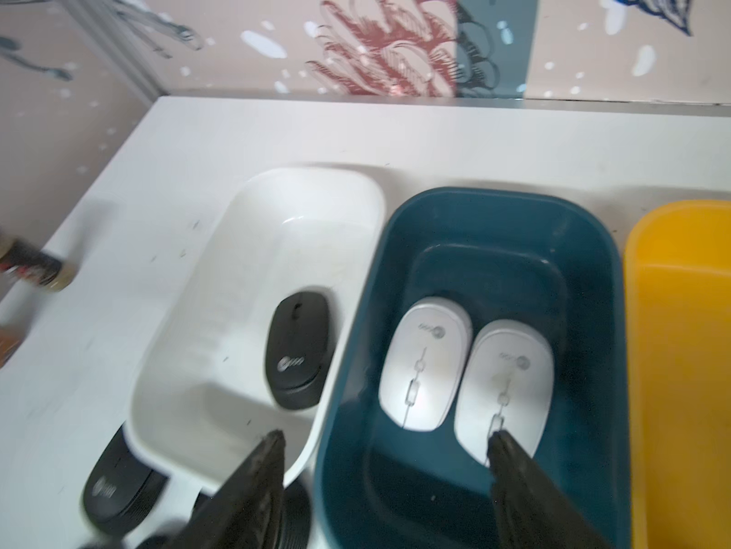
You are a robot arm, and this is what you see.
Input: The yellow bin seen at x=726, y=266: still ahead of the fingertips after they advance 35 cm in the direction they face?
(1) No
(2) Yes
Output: 1
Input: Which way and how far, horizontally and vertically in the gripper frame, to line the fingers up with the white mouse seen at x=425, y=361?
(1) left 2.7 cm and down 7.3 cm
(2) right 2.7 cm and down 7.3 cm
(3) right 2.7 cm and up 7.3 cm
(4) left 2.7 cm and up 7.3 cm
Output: 2
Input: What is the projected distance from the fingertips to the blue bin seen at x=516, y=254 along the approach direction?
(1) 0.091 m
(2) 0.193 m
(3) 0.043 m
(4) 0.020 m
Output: 2
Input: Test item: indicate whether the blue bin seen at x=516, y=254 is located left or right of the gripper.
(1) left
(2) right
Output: 2
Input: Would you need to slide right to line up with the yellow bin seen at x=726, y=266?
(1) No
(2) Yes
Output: 2
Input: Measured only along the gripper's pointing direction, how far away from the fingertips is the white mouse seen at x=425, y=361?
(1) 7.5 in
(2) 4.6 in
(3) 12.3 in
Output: 2
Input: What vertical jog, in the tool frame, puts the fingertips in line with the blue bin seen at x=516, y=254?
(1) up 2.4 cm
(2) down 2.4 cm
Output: 2
